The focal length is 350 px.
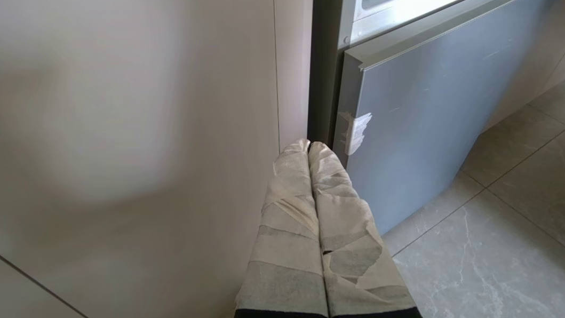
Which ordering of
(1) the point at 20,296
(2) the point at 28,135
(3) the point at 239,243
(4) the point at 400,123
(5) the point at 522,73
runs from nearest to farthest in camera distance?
(2) the point at 28,135
(1) the point at 20,296
(4) the point at 400,123
(3) the point at 239,243
(5) the point at 522,73

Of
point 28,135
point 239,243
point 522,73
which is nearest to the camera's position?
point 28,135

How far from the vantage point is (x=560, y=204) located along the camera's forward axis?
132.8 cm

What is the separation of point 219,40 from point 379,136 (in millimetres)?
389

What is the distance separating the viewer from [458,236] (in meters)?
1.24

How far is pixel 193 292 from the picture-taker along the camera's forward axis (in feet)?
2.81

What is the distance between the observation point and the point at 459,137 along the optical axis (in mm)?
1024

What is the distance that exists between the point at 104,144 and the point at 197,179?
180mm

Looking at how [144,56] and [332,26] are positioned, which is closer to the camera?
[144,56]

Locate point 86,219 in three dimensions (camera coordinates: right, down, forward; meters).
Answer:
(-0.293, 0.090, 0.515)

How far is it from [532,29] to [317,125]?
0.58 m

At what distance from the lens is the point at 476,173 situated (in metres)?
1.41

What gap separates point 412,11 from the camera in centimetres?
62.5

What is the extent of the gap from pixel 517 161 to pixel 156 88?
1.51 m

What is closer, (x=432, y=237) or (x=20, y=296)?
(x=20, y=296)

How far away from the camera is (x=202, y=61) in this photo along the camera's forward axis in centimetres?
46.5

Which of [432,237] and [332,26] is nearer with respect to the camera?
[332,26]

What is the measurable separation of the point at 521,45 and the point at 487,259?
2.300 feet

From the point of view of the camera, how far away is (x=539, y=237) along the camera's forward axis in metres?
1.24

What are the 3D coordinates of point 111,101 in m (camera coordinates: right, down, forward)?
(-0.208, -0.070, 0.424)

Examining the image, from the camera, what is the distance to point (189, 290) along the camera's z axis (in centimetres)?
84.0

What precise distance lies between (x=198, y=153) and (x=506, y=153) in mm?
1401

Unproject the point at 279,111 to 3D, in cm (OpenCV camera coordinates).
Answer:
(-0.6, -8.4, 62.1)
